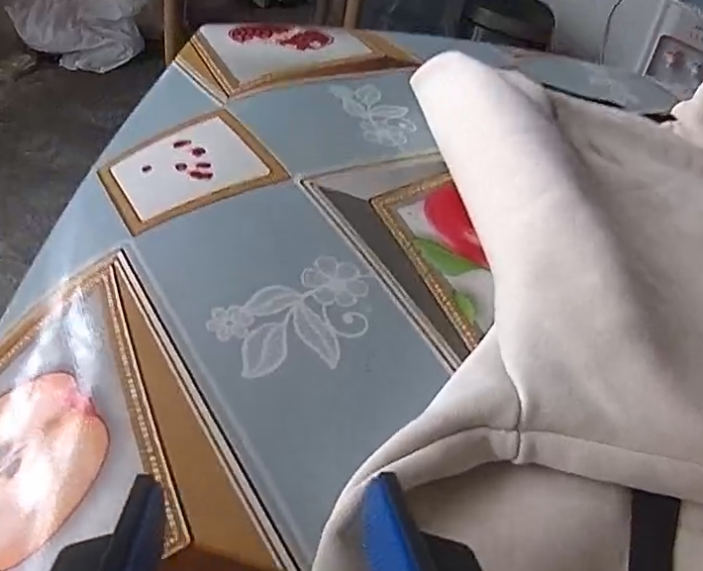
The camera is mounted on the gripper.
Verify: point (x=387, y=426) has smaller depth from the camera than point (x=48, y=129). True or false?
=> True.
Which is nearer to us in this shot, point (x=466, y=307) or point (x=96, y=381)? Answer in a sentence.
=> Point (x=96, y=381) is nearer the lens.
point (x=620, y=527) or point (x=318, y=262) nearer to camera
Answer in a sentence.
=> Point (x=620, y=527) sits closer.
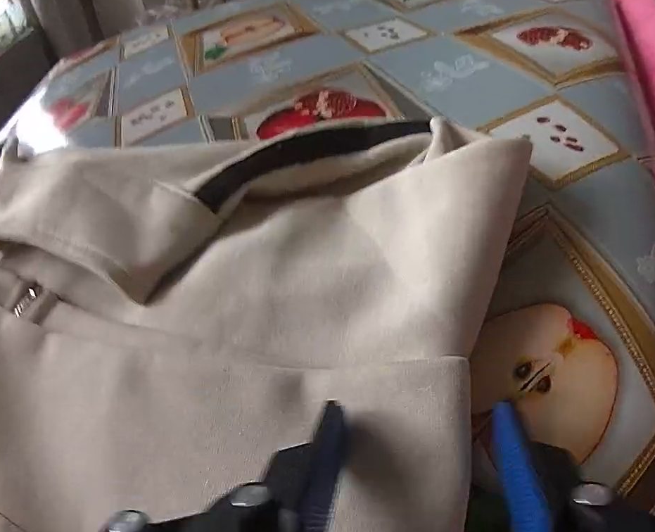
Verify: point (x=314, y=19) has smaller depth from the camera than point (x=242, y=512). True or false?
=> False.
Which is nearer to us in this shot, point (x=606, y=490) or point (x=333, y=15)? Answer in a sentence.
=> Point (x=606, y=490) is nearer the lens.
point (x=314, y=42) or point (x=166, y=461) nearer to camera
Answer in a sentence.
=> Point (x=166, y=461) sits closer.
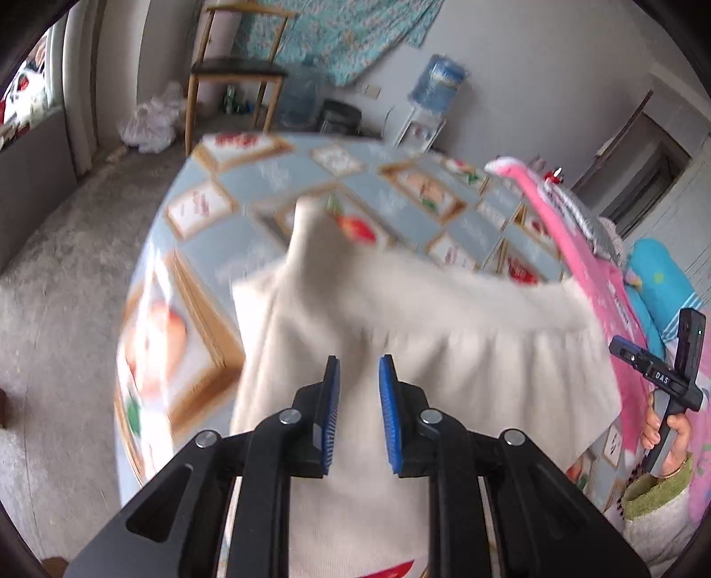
Verify: point (x=564, y=198) has smaller depth from the camera than point (x=397, y=241). True or false?
=> False.
Which is nearer to us in this shot, point (x=544, y=434) or point (x=302, y=180)? Answer in a sentence.
=> Point (x=544, y=434) is nearer the lens.
point (x=325, y=460) or point (x=491, y=334) nearer to camera
Answer in a sentence.
=> Point (x=325, y=460) sits closer.
